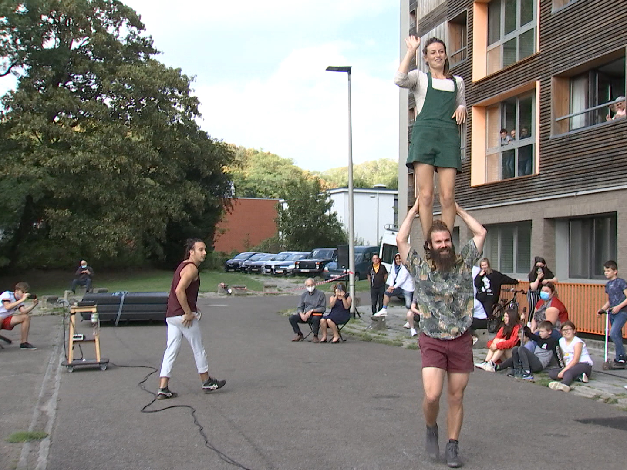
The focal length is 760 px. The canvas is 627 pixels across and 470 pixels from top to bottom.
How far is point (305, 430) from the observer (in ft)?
24.6

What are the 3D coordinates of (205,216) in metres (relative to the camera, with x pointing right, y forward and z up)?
(-7.42, 53.21, 1.25)

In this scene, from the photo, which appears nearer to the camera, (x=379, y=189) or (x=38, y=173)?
(x=38, y=173)

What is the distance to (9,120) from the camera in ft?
130

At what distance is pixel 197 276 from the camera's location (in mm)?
9701

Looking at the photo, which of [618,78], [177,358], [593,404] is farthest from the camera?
[618,78]

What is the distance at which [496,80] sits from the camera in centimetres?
2073

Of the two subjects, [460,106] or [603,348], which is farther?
[603,348]

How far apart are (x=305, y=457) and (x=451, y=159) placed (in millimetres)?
2791

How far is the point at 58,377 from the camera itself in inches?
453

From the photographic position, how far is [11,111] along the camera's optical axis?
3961 centimetres

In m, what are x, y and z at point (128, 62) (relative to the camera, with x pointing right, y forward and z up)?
(-10.20, 42.83, 9.57)

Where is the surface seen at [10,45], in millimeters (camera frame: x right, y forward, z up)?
(-15013, 38690, 9403)

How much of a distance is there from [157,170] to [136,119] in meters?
3.07

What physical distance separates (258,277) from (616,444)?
42.9 meters

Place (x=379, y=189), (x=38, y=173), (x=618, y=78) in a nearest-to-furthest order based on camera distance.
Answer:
(x=618, y=78), (x=38, y=173), (x=379, y=189)

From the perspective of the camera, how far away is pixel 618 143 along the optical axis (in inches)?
604

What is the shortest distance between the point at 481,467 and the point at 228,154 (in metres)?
42.4

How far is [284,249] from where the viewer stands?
65.2 m

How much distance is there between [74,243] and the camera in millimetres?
40345

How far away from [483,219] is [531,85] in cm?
402

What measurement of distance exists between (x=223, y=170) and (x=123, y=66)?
497 inches

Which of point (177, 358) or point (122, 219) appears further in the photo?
point (122, 219)
